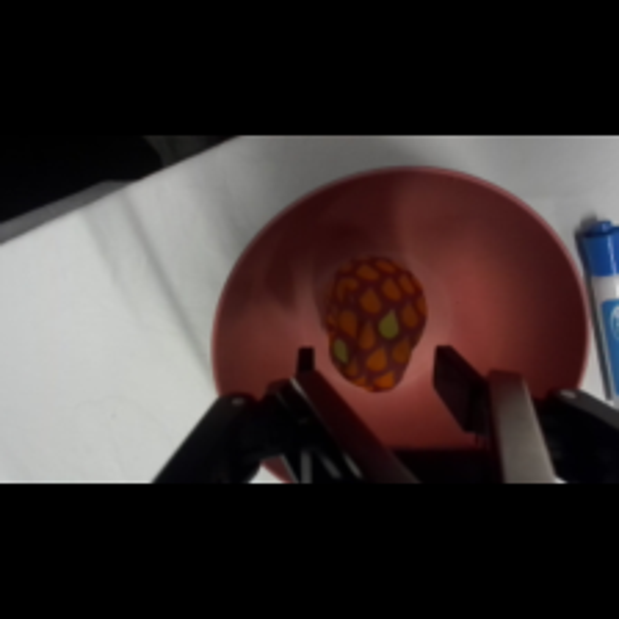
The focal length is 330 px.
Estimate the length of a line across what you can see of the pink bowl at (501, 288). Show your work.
Physical size ~ 16.0 cm
Opposite edges: (246, 251), (584, 362)
Apparent size = sqrt((584 - 246)**2 + (362 - 251)**2) = 356 px
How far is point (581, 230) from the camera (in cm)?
19.1
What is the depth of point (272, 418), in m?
0.108
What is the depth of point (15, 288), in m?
0.216
